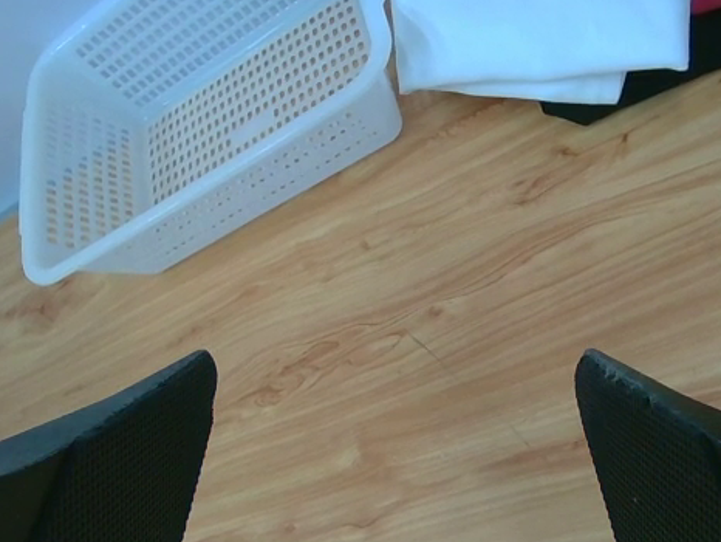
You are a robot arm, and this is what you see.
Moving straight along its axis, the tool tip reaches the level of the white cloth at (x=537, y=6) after 26 cm.
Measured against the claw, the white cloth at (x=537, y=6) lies right.
